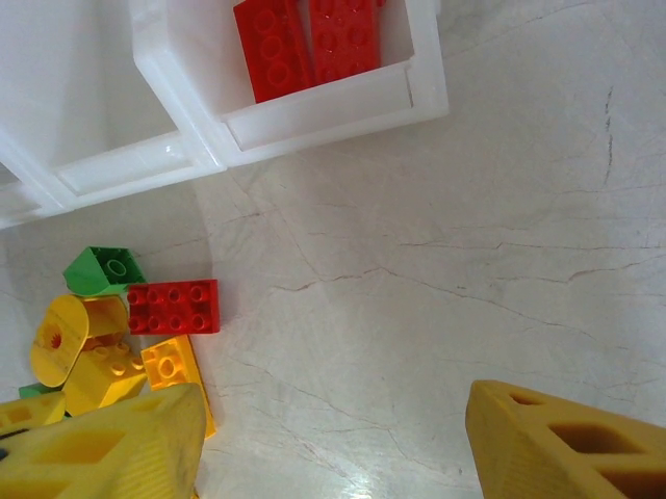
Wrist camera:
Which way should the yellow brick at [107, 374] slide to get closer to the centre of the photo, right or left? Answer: right
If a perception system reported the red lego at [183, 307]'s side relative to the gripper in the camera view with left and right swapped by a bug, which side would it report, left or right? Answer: right
